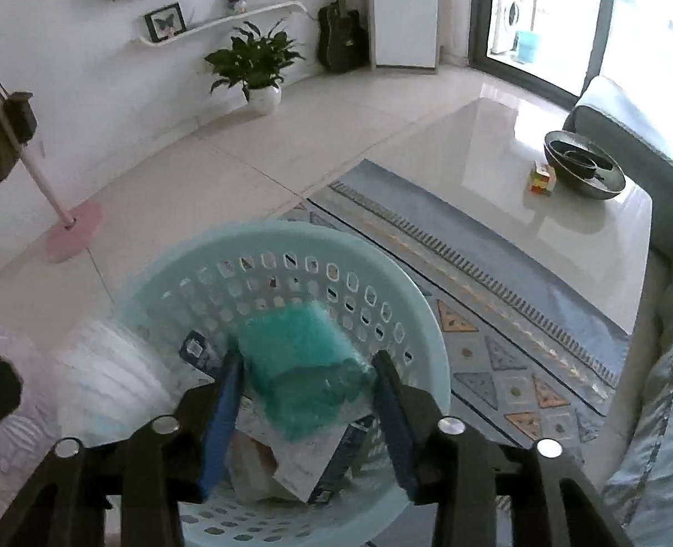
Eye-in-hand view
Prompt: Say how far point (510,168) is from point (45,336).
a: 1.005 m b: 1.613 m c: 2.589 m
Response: b

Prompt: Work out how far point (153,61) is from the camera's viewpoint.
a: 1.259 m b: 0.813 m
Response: a

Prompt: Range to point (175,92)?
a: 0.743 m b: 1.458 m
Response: b

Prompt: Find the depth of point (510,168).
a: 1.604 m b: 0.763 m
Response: b

